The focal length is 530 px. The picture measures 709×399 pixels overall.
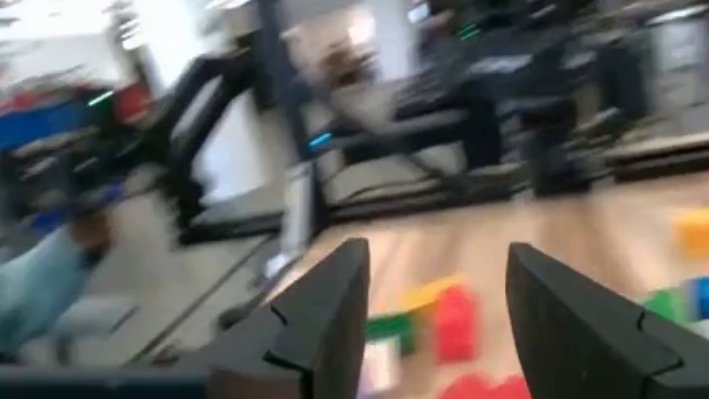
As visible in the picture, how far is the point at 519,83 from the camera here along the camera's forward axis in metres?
0.53

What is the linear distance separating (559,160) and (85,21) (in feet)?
12.15

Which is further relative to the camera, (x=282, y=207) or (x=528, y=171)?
(x=282, y=207)

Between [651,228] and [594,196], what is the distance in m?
0.13

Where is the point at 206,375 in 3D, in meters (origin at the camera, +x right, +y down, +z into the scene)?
(-0.010, 0.012, 0.036)

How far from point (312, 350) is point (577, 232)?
57.9cm

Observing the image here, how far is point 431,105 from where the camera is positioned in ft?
3.74

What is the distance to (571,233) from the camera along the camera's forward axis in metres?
0.59

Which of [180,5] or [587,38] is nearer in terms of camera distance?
[587,38]

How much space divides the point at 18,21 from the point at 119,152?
3429 millimetres

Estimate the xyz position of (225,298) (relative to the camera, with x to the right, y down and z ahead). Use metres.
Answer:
(-0.155, 0.120, 0.662)

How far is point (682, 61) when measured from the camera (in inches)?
178.56

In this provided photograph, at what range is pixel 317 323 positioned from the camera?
7.1cm

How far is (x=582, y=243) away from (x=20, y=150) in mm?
2207

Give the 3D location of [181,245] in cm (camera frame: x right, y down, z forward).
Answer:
(-28.6, 7.5, 91.1)

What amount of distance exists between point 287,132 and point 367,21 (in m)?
3.25

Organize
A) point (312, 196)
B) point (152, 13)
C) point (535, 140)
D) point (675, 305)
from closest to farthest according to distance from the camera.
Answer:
point (675, 305), point (535, 140), point (312, 196), point (152, 13)

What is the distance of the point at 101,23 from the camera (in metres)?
3.60

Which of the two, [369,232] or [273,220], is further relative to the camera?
[273,220]

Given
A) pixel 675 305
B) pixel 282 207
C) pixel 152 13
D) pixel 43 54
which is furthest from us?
pixel 152 13

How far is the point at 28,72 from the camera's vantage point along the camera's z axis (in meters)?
3.29

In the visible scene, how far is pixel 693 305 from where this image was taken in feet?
1.25

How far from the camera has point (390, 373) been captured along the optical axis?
0.41 meters
